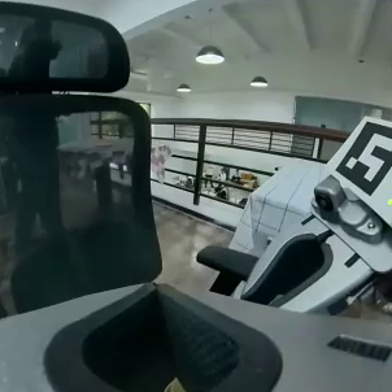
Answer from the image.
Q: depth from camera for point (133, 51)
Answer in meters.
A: 4.611 m
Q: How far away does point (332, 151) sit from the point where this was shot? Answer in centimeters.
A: 586.1 cm
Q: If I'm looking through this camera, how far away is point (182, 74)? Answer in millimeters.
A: 6337 mm
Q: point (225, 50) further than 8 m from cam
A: no
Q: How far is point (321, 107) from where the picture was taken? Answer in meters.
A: 5.684 m
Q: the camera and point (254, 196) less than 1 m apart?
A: yes
